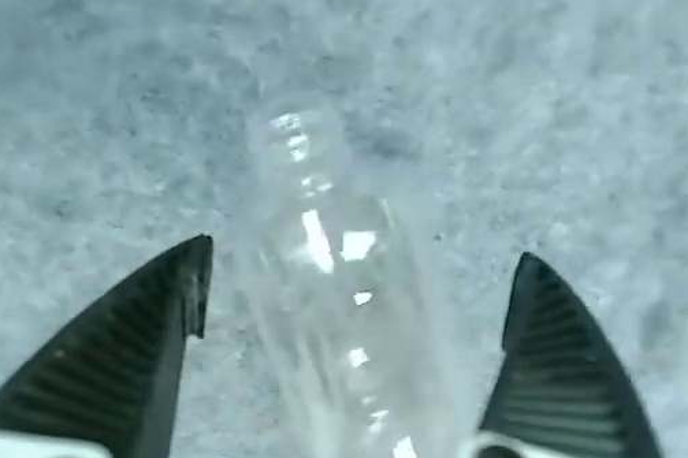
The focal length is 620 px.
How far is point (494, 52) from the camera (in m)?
0.136
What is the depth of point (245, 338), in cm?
16.8
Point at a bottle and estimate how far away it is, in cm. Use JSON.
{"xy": [341, 293], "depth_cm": 16.1}
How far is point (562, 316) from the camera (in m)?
0.100
